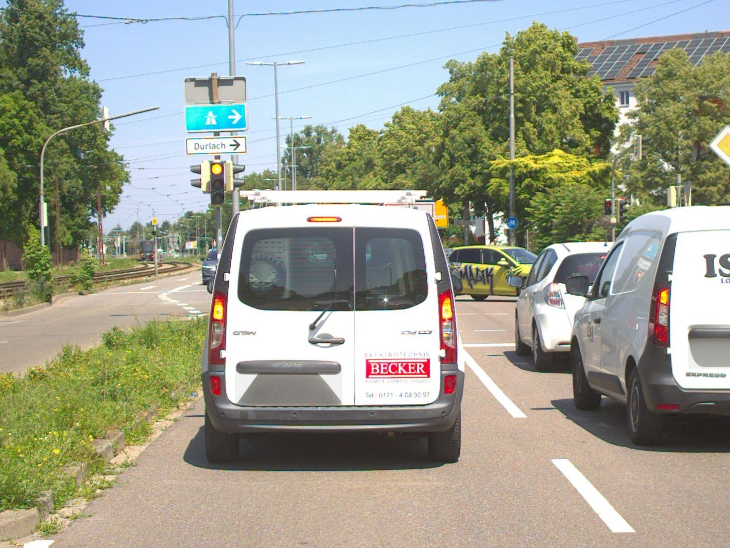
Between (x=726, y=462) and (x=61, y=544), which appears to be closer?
(x=61, y=544)

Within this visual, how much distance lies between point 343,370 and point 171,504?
166 centimetres

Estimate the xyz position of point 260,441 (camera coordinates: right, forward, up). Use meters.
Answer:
(-0.74, 12.00, -1.17)

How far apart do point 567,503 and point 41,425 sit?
4129 mm

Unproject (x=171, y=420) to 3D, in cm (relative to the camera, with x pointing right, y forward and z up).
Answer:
(-161, 1420, -121)

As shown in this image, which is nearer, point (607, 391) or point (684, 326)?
point (684, 326)

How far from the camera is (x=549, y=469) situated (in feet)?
37.4

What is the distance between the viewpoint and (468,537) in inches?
347

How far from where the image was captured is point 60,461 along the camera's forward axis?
31.6 feet

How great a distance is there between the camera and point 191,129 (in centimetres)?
3298

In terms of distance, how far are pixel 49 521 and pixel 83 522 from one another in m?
0.23

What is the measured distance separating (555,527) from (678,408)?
321 centimetres

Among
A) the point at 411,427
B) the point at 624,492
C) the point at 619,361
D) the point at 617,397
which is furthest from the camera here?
the point at 617,397

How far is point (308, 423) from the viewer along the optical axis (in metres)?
11.0

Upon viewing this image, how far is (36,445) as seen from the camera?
11.1m

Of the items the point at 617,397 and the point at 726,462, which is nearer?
the point at 726,462

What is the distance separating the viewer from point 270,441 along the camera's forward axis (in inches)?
461

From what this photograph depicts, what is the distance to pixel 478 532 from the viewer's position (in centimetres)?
892

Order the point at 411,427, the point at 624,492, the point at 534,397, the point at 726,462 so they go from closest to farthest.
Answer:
the point at 624,492
the point at 411,427
the point at 726,462
the point at 534,397

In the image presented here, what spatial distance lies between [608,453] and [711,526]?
319 cm

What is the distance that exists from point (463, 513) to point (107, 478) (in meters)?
2.52

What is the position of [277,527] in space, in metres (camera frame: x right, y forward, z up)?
(-0.47, 9.15, -1.35)

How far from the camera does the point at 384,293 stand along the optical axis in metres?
11.2
